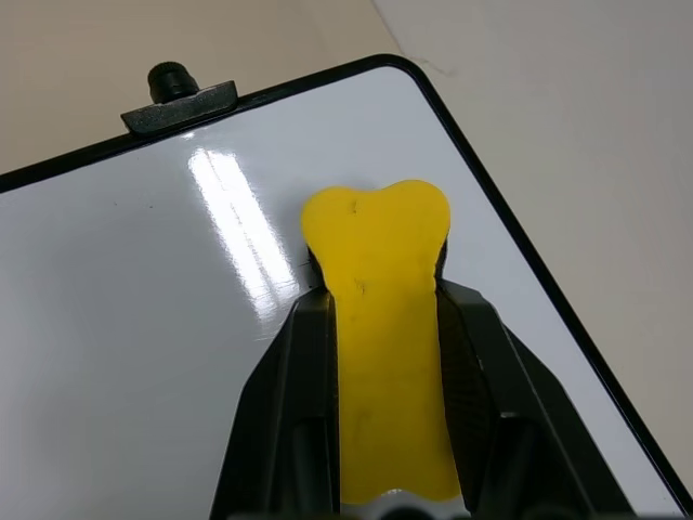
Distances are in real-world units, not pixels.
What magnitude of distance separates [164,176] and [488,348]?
0.283 ft

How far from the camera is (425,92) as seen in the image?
12.5 cm

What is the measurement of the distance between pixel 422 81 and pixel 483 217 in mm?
44

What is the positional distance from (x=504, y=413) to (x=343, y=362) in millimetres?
35

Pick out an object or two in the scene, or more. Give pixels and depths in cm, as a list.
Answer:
- eraser (382,324): 9.4 cm

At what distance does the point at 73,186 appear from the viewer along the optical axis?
102mm

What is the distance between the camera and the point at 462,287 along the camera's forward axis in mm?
94

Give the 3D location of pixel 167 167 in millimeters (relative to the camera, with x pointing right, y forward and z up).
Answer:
(-44, 108, 23)

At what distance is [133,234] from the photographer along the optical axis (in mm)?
104

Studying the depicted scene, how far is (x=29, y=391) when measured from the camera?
0.092 metres

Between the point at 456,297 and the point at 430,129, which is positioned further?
the point at 430,129

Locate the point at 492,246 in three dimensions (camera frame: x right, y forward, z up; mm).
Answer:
(41, 116, 4)

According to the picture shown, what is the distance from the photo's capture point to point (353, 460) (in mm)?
83

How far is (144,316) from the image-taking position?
0.101m

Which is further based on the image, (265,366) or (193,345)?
(193,345)

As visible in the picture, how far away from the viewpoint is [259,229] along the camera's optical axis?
0.110m
